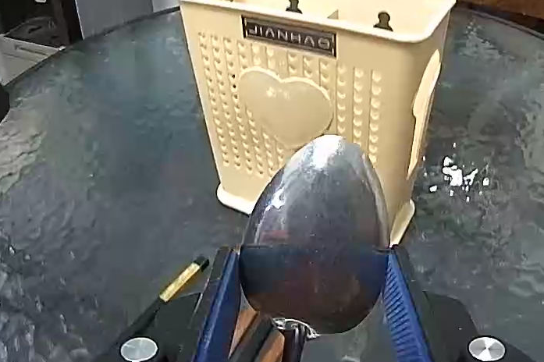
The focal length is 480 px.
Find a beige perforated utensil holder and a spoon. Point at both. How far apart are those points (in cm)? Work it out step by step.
Beige perforated utensil holder: pixel (281, 79), depth ≈ 24.7 cm
Spoon: pixel (316, 235), depth ≈ 11.3 cm
Gap across the image ≈ 5.5 cm
Depth gap = 24.7 - 11.3 = 13.4 cm
Total distance = √(gap across the image² + depth gap²) = √(5.5² + 13.4²) = 14.5 cm
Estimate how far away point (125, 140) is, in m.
0.406
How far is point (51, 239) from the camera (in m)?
0.308
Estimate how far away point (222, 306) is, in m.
0.091
